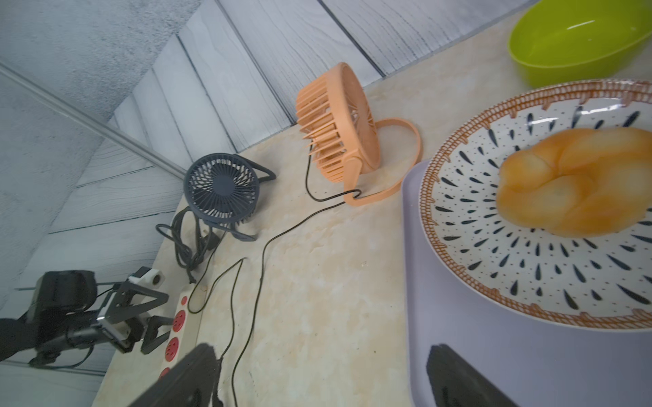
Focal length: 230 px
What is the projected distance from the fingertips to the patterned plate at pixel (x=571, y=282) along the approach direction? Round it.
3 in
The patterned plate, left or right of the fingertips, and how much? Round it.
right 8 in
